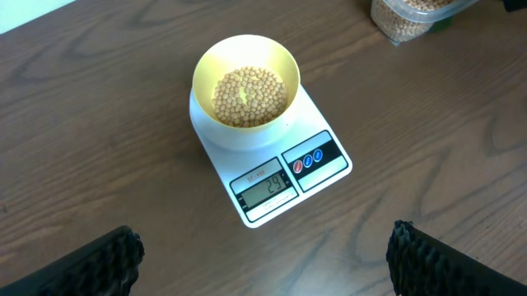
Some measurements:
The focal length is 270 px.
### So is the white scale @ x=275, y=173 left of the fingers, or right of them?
right

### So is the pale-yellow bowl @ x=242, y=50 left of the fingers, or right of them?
left

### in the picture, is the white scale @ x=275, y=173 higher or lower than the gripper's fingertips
higher

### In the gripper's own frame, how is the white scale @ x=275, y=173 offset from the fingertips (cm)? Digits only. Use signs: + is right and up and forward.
[1.2, -10.0, 20.9]

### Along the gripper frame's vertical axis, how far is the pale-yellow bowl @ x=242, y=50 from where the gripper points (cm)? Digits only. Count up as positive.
3.6

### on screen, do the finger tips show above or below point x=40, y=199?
below

